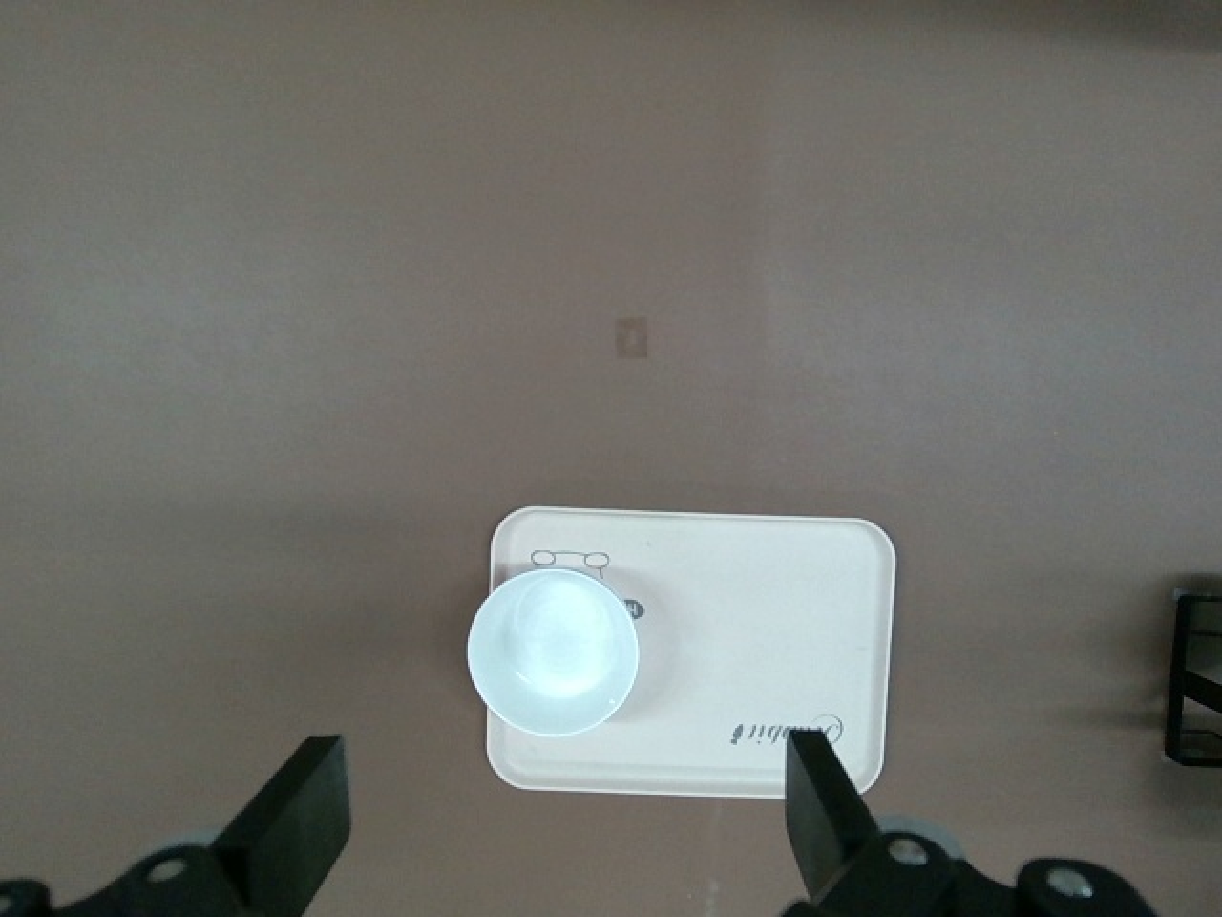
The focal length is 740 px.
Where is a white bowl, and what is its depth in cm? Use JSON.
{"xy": [554, 650], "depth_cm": 55.6}
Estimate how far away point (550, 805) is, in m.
0.580
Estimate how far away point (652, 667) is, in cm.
57.2
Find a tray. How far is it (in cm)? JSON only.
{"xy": [766, 610], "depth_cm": 56.8}
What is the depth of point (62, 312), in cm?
56.1
